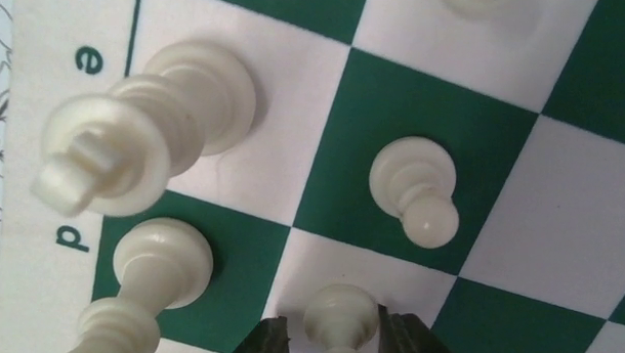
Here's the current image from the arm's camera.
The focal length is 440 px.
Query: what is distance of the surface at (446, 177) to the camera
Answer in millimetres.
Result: 79
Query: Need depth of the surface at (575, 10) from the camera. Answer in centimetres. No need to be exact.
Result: 7
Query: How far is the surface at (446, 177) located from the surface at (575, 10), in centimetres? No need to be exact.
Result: 4
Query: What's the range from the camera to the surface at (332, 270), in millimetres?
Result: 93
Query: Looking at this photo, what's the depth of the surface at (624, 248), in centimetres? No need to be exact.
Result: 9
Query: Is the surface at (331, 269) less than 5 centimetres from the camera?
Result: no
